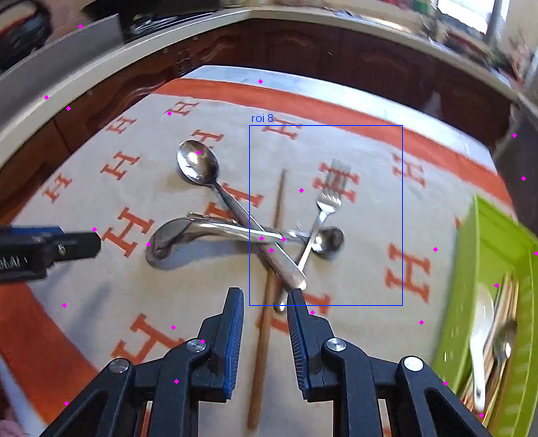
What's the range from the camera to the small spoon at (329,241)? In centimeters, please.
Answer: About 21.7 centimetres
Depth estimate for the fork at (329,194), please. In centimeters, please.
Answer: About 25.8 centimetres
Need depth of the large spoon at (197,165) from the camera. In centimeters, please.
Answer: About 26.4 centimetres
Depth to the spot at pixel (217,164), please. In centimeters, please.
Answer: About 26.8 centimetres
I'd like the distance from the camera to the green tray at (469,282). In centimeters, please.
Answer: About 15.6 centimetres
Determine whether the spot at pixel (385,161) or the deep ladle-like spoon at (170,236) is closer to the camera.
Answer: The deep ladle-like spoon at (170,236)
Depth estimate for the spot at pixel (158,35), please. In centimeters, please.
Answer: About 44.7 centimetres
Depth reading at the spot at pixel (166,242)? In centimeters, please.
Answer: About 19.6 centimetres
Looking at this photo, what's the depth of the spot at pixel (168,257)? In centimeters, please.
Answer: About 20.9 centimetres
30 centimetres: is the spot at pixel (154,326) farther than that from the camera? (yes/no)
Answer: No
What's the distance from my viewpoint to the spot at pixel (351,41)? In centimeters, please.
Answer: About 71.8 centimetres
